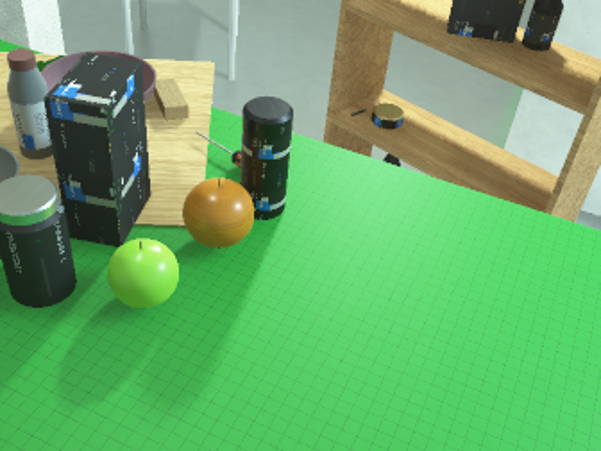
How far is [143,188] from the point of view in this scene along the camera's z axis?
781mm

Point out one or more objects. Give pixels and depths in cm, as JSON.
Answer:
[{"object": "can", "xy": [265, 154], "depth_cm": 73.6}, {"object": "box", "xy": [101, 147], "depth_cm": 65.9}]

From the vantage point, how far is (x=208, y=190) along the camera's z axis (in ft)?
2.35

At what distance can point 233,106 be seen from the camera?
254.5cm

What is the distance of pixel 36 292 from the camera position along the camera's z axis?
0.65 meters
